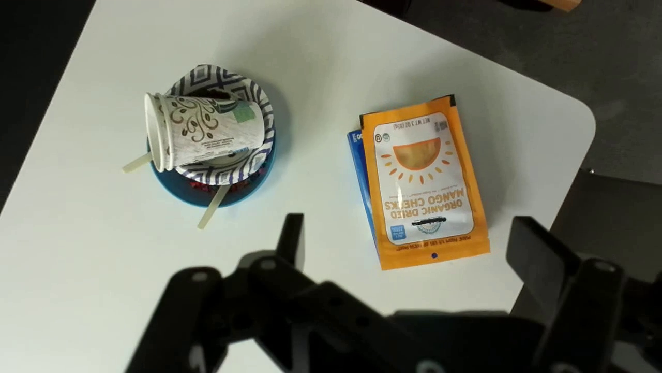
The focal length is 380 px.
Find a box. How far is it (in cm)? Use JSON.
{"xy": [360, 163], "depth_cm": 52.4}
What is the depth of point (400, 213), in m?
0.502
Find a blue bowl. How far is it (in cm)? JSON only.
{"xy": [181, 188], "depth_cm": 50.4}
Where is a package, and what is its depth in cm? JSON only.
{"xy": [424, 182], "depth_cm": 48.9}
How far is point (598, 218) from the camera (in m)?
0.768
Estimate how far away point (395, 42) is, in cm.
56.2
